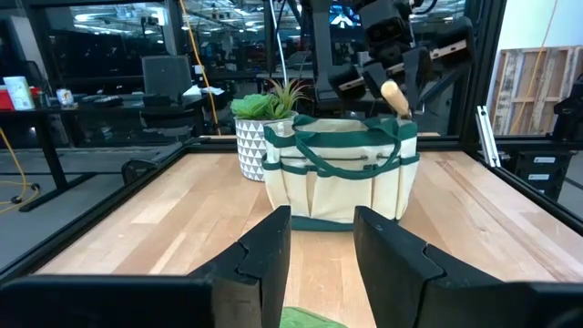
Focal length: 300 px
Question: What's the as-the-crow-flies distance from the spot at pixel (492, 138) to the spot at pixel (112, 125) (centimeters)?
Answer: Looks like 382.9 cm.

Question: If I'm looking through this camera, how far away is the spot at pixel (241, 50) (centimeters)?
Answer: 332.0 cm from the camera.

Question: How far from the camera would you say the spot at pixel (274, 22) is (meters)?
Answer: The camera is 1.200 m from the spot at pixel (274, 22).

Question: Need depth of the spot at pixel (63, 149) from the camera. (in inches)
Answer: That's 139.1 in.

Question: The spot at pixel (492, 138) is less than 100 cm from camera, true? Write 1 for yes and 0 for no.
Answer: 1

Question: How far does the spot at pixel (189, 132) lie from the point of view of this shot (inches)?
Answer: Roughly 113.5 in.

